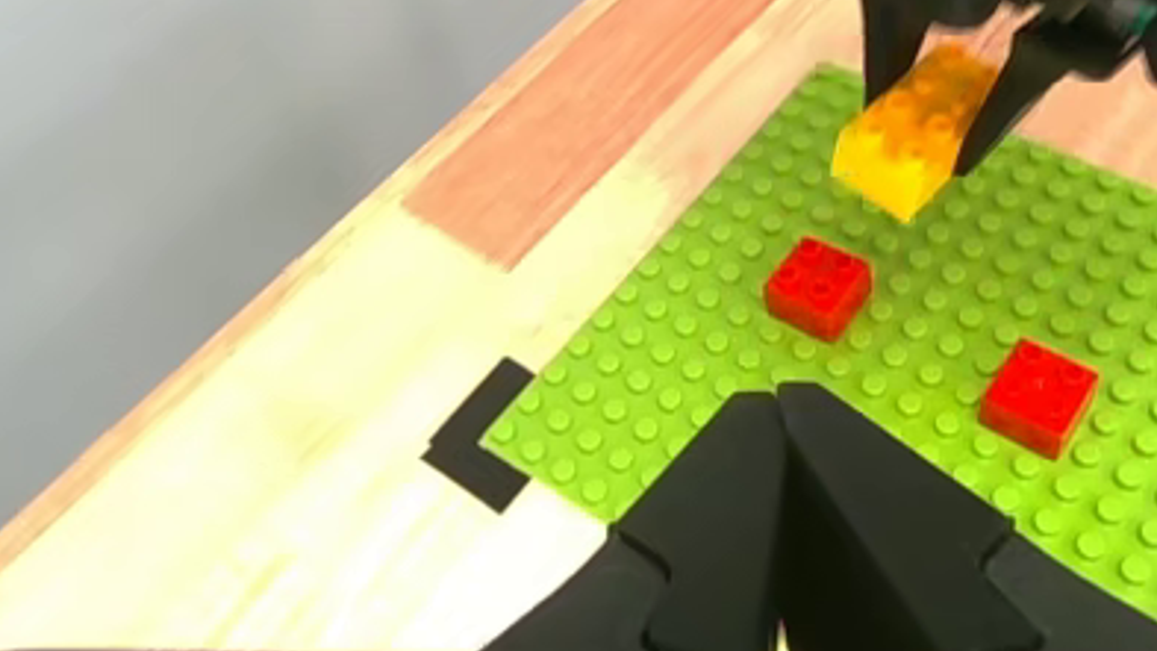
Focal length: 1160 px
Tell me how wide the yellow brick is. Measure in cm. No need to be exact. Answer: about 3 cm
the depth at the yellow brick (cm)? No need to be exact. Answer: about 38 cm
